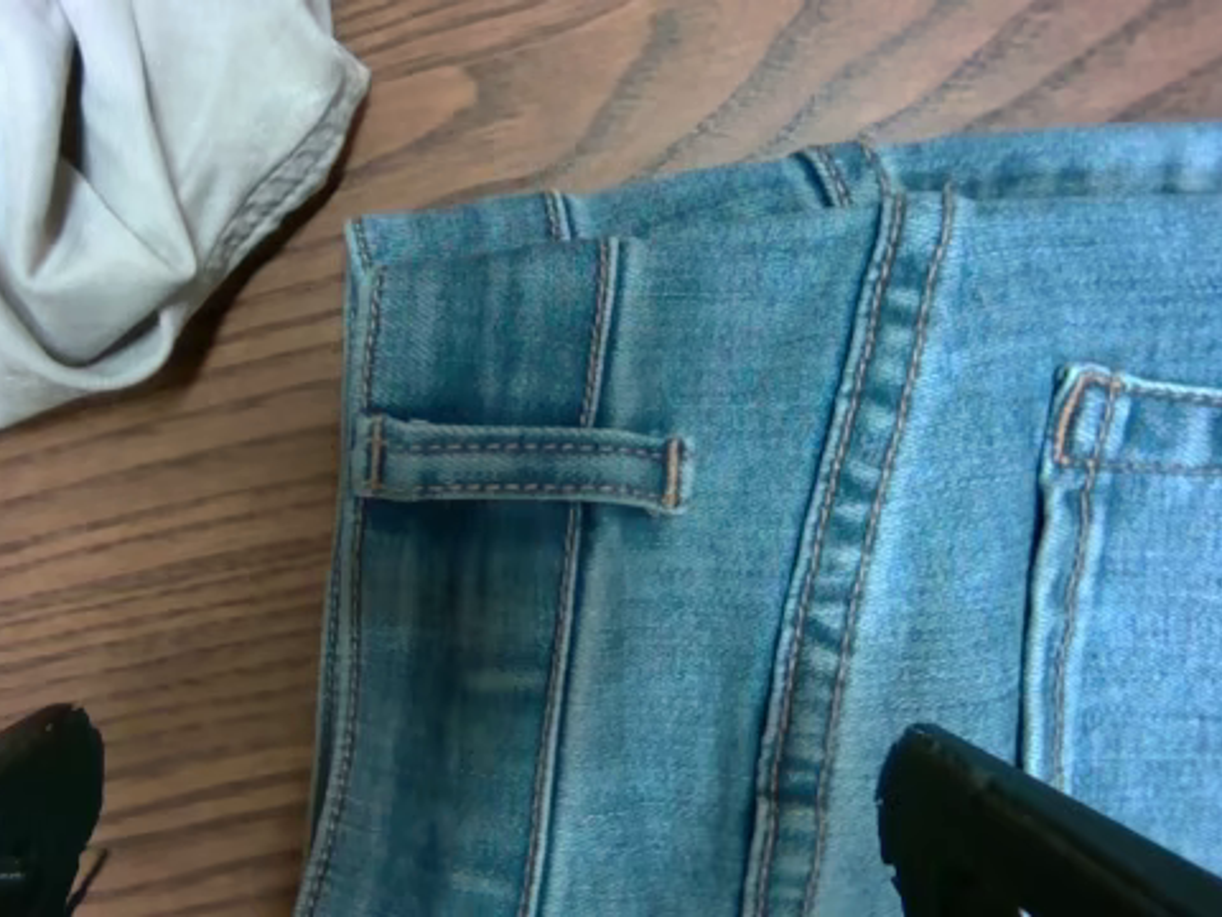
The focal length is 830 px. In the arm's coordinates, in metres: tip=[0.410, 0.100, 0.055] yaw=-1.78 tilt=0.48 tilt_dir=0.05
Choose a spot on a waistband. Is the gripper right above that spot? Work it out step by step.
Waistband: at (472, 334)
Where the gripper would land: (519, 682)
Error right in the image ≈ -0.007 m
Error up in the image ≈ 0.053 m
Image right, in the arm's axes = (cos(yaw), sin(yaw)) = (cos(-1.78), sin(-1.78)) = (-0.208, -0.978)
Image up, in the arm's axes = (-sin(yaw), cos(yaw)) = (0.978, -0.208)
Move = error right × image right + error up × image up = -0.007 × (-0.208, -0.978) + 0.053 × (0.978, -0.208) = (0.053, -0.004) m
Target = tip + move = (0.410, 0.100) + (0.053, -0.004) = (0.463, 0.096) m
Length of the move = √(0.053² + (-0.004)²) = 0.053 m
Lined up (within 0.02 m)? 0.053 ≥ 0.02, so no
